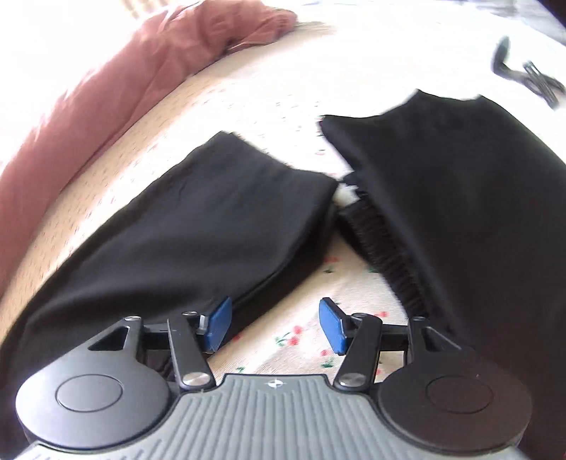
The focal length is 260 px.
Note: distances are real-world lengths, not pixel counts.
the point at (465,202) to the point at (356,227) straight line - 3.2 inches.
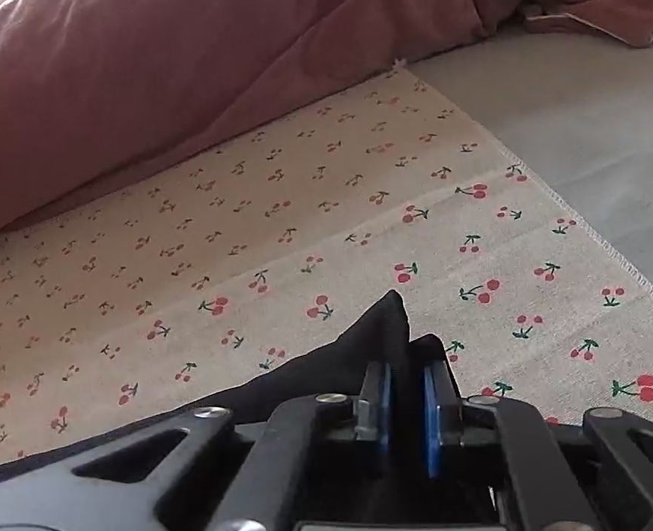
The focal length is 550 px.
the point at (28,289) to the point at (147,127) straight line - 6.3 inches.
